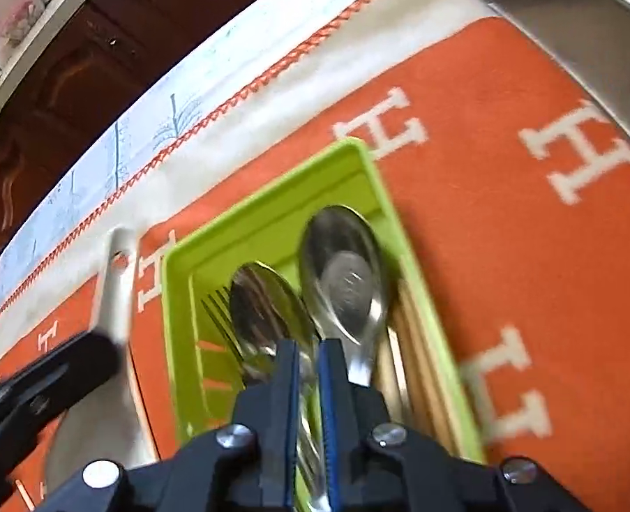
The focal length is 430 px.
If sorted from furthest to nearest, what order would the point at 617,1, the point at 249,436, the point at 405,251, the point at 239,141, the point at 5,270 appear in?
the point at 5,270, the point at 617,1, the point at 239,141, the point at 405,251, the point at 249,436

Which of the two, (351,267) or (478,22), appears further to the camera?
(478,22)

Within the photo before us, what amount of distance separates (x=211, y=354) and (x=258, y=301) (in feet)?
0.127

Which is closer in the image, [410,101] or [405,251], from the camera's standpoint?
[405,251]

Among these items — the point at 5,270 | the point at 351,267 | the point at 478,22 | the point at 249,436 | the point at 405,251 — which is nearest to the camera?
the point at 249,436

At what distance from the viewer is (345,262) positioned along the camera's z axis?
181mm

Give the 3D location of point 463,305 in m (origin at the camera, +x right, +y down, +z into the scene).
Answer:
(0.062, 0.021, 0.170)

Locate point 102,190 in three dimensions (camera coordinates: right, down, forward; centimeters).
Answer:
(-21.2, -6.4, 38.8)

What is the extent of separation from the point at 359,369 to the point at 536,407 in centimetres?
7.3

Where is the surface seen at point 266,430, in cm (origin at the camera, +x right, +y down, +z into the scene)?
(-1.0, 3.7, 8.5)

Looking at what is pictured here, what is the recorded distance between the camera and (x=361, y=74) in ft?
0.813

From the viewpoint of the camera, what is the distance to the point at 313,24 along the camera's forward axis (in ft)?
0.991

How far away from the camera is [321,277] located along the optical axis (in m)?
0.186

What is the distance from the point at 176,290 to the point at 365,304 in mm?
95

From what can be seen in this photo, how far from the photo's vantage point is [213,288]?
0.224 m

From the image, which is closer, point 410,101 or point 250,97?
point 410,101

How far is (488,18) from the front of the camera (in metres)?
0.213

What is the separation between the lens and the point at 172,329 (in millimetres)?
191

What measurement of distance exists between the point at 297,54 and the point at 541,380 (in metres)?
0.262

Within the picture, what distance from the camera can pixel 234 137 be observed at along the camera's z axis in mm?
290

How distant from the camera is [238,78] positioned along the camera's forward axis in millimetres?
324

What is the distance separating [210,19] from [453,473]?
0.952 meters

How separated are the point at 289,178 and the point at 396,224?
59mm
